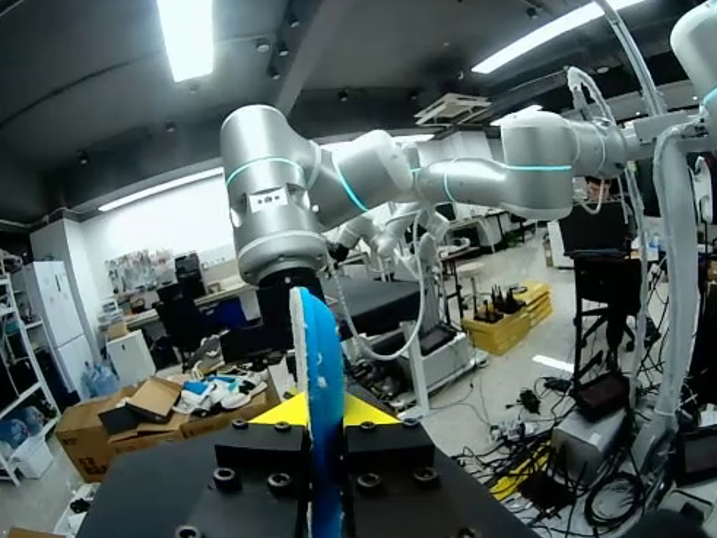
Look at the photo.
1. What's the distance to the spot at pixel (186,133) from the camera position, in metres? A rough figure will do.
I'd estimate 3.73 m.
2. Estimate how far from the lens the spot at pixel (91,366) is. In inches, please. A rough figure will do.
It's roughly 107 in from the lens.
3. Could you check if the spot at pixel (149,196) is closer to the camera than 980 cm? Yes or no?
Yes
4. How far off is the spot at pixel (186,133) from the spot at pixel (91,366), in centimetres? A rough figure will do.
Straight line: 356 cm.
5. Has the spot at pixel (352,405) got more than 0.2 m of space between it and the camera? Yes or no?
No
